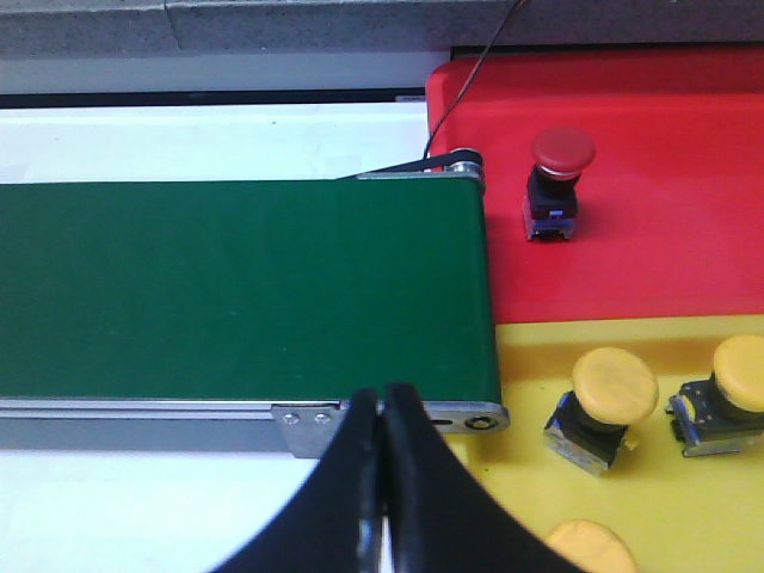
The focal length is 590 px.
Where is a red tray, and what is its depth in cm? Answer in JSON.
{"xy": [666, 244], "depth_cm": 40.3}
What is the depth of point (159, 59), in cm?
50.2
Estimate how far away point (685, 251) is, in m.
0.399
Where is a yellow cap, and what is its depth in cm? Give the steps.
Position in the image: (614, 384)
Opposite edges: (573, 386), (657, 386)
Apparent size = 657 - 573 = 84 px
True size ≈ 3.6 cm
Depth = focal length · true size / apparent size = 590 · 3.6 / 84 = 25.3 cm
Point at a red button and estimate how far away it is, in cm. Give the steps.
Position in the image: (564, 149)
Opposite edges: (533, 149), (595, 149)
Apparent size = 595 - 533 = 62 px
True size ≈ 3.6 cm
Depth = focal length · true size / apparent size = 590 · 3.6 / 62 = 34.3 cm
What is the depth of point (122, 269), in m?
0.334
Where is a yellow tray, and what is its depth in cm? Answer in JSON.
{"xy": [688, 513], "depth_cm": 30.3}
